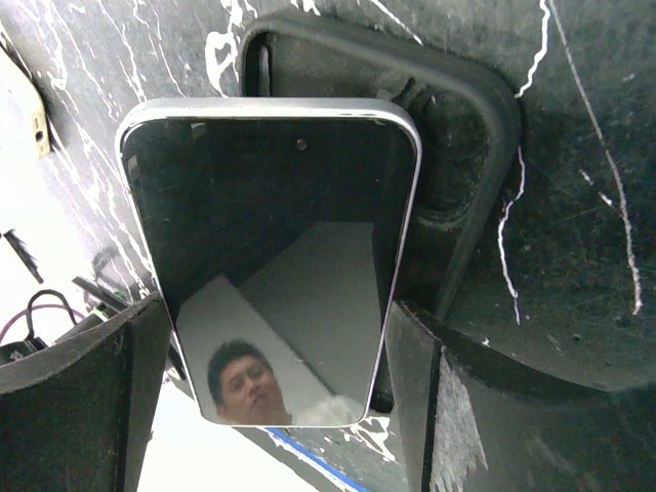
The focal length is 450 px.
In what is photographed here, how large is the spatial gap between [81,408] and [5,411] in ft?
0.08

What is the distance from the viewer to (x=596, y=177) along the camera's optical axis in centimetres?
9.5

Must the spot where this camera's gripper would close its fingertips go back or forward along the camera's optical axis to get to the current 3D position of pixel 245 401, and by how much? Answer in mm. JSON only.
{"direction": "forward", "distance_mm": 25}

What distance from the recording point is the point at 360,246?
12.0 cm

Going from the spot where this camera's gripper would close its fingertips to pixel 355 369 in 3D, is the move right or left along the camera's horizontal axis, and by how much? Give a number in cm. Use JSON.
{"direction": "right", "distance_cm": 2.6}

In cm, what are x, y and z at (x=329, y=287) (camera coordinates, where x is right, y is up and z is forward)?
(0.0, -1.2, 13.0)

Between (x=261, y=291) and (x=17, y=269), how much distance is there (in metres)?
0.69

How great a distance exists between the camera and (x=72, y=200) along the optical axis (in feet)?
1.10

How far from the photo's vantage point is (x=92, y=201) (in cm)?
30.4

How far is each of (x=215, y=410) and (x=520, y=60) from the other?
0.524 ft

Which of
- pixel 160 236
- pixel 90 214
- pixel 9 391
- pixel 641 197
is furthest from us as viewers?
pixel 90 214

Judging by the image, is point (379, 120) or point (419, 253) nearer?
point (379, 120)

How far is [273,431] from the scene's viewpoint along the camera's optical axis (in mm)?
345

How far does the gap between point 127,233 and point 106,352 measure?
22.5cm

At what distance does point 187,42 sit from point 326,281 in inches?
3.73

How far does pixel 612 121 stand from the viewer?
0.09 m

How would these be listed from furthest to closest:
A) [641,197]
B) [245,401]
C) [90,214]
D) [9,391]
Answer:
[90,214]
[245,401]
[641,197]
[9,391]

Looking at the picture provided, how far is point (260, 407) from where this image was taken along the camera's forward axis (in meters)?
0.18

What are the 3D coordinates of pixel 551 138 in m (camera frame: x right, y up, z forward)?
(0.047, 0.022, 0.095)

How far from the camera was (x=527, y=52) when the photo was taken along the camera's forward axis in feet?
0.29

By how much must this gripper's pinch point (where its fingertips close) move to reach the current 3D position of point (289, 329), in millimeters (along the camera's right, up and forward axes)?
(4, -8, -5)

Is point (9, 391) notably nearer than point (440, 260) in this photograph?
Yes

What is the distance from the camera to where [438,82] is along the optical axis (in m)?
0.10

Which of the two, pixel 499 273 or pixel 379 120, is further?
pixel 499 273

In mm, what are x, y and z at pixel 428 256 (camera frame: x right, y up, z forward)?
(30, -3, 135)

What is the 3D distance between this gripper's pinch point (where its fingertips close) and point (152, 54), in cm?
10.6

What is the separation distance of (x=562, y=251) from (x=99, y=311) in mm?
457
